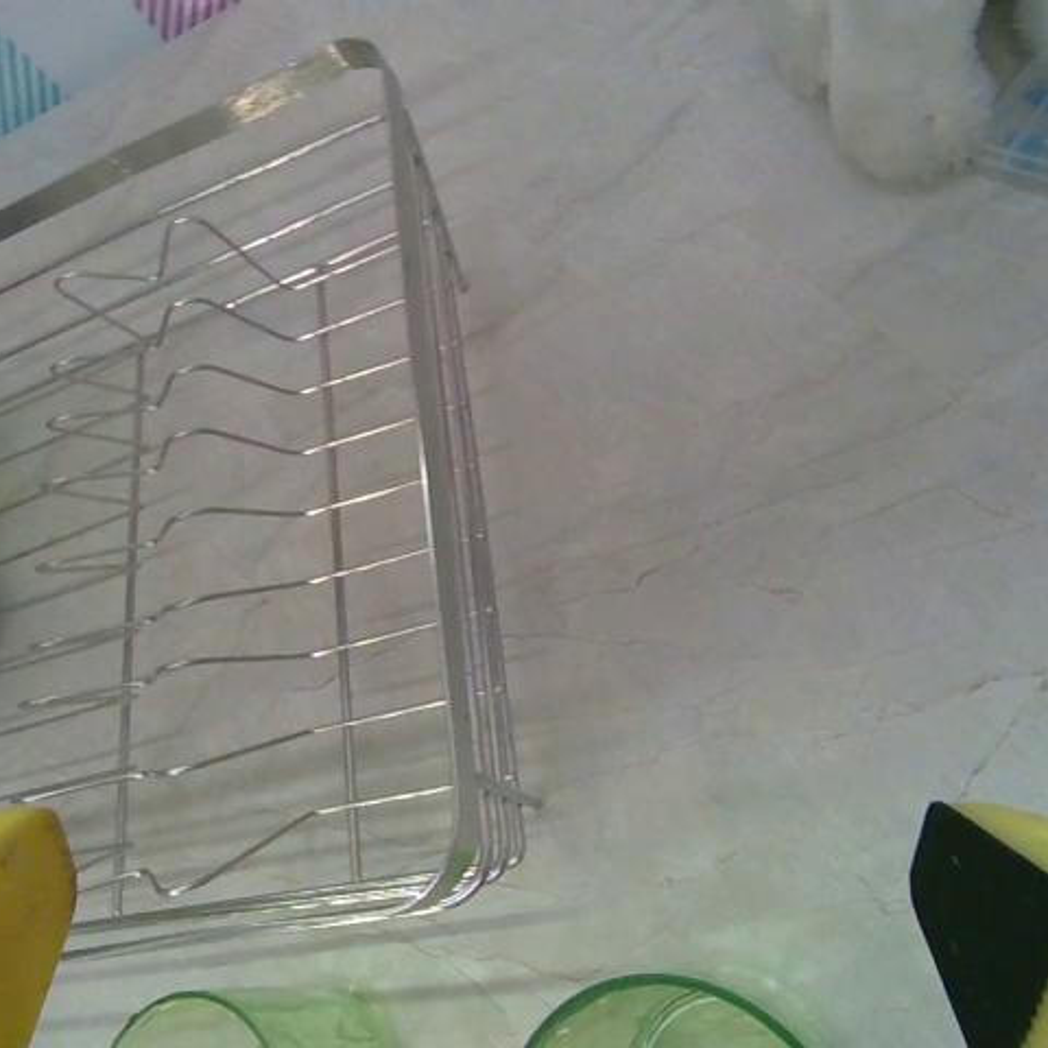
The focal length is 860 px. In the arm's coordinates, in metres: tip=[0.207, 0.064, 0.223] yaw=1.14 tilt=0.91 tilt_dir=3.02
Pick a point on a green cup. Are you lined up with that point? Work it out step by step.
Green cup: pixel (195, 1016)
Where the gripper would land if lowered straight down: (735, 867)
Offset right in the picture ≈ -0.151 m
Offset up in the picture ≈ -0.040 m
Picture right, in the arm's axes = (cos(yaw), sin(yaw)) = (cos(1.14), sin(1.14)) = (0.418, 0.909)
Picture up, in the arm's axes = (-sin(yaw), cos(yaw)) = (-0.909, 0.418)
Move = offset right · picture right + offset up · picture up = -0.151 · (0.418, 0.909) + (-0.040) · (-0.909, 0.418) = (-0.027, -0.154) m
New position = tip + move = (0.207, 0.064) + (-0.027, -0.154) = (0.180, -0.090) m
Length of the move = √((-0.027)² + (-0.154)²) = 0.156 m
Lined up (within 0.02 m)? 0.156 ≥ 0.02, so no
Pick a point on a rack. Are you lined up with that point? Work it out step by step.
Rack: pixel (230, 660)
Where the gripper would land if lowered straight down: (735, 867)
Offset right in the picture ≈ -0.210 m
Offset up in the picture ≈ 0.091 m
Picture right, in the arm's axes = (cos(yaw), sin(yaw)) = (cos(1.14), sin(1.14)) = (0.418, 0.909)
Picture up, in the arm's axes = (-sin(yaw), cos(yaw)) = (-0.909, 0.418)
Move = offset right · picture right + offset up · picture up = -0.210 · (0.418, 0.909) + 0.091 · (-0.909, 0.418) = (-0.170, -0.153) m
New position = tip + move = (0.207, 0.064) + (-0.170, -0.153) = (0.037, -0.089) m
Length of the move = √((-0.170)² + (-0.153)²) = 0.229 m
Lined up (within 0.02 m)? 0.229 ≥ 0.02, so no
